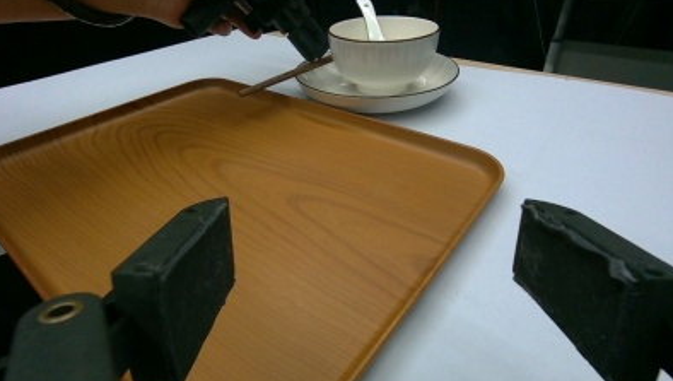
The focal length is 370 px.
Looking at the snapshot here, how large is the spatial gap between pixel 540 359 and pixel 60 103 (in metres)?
0.541

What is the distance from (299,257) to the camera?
21.7cm

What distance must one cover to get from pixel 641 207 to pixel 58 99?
1.966 ft

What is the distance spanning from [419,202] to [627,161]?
0.598 ft

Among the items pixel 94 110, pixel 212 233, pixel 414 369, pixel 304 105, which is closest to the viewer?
pixel 212 233

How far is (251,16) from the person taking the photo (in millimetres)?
390

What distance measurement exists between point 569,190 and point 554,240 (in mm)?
218

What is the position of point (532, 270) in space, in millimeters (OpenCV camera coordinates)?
(48, 20, 90)

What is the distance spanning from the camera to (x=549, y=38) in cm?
144.1

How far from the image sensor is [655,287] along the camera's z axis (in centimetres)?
6.0

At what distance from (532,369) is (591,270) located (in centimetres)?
11.4

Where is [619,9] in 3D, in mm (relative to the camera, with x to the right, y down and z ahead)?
(953, -611, 1237)

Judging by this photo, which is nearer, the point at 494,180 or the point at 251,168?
the point at 494,180

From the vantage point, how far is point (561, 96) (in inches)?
15.80

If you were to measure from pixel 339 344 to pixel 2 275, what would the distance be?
0.205 m

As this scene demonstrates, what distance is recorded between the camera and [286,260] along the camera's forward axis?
21.6 centimetres

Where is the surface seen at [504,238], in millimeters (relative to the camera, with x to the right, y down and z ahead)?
(104, 30, 227)

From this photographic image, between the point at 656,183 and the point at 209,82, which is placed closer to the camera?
the point at 656,183

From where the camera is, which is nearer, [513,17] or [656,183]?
[656,183]

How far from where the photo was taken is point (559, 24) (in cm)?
139.0

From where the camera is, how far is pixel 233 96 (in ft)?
1.426

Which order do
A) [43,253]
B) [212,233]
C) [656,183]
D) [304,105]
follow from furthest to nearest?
[304,105] → [656,183] → [43,253] → [212,233]

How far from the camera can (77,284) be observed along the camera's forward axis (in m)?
0.208
